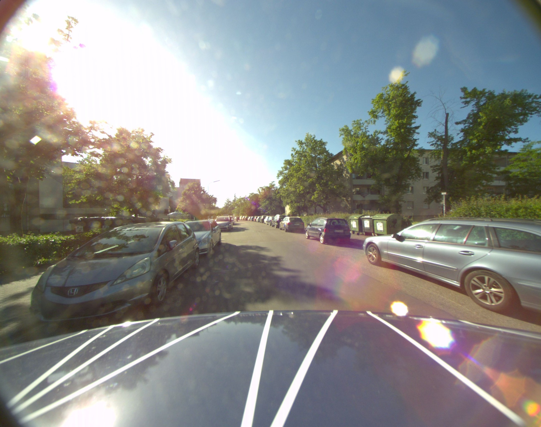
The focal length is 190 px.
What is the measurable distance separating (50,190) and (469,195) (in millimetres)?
43135

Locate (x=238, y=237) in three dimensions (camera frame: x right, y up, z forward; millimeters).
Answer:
(-2620, -1701, 14883)

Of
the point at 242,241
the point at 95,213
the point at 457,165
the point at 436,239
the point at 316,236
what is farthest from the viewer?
the point at 457,165

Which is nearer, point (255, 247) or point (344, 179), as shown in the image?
point (255, 247)

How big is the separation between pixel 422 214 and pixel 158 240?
43565 mm

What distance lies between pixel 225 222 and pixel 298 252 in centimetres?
1309

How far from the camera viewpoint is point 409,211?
35.0 meters

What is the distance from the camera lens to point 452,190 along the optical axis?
20.3 meters

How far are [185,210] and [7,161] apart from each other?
2791 cm

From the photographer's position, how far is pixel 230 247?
10.3m

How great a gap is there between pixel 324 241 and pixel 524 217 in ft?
21.9

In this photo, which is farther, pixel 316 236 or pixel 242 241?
pixel 242 241

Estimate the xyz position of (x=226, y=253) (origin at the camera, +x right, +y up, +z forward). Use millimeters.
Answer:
(-2077, -1749, 8752)

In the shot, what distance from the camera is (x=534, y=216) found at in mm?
5746

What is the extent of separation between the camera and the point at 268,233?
1748cm

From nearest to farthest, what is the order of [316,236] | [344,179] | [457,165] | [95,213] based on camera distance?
[316,236] → [95,213] → [457,165] → [344,179]

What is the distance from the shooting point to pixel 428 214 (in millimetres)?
35599

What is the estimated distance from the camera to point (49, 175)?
8604 millimetres

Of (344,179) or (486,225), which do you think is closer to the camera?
(486,225)

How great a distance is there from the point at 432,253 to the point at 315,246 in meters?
6.52

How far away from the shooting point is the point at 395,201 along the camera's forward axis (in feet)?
82.7

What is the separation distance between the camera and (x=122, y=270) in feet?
10.1

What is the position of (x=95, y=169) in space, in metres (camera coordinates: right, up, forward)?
(-14.49, 3.83, 15.67)
